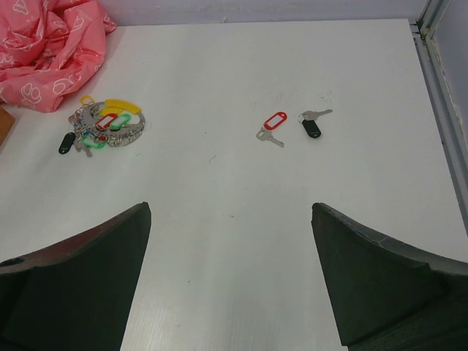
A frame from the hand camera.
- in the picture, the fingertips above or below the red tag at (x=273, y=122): below
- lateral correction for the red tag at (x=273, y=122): right
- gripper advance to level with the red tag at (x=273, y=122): 12.2 inches
